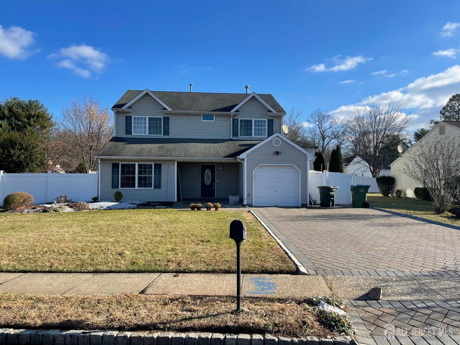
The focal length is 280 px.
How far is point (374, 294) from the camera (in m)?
4.277
